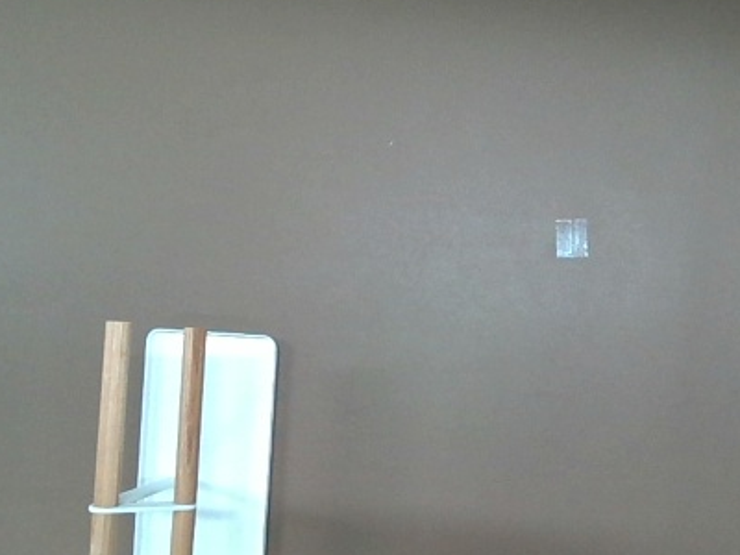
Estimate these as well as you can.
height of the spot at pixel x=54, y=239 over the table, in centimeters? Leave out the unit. 0.0
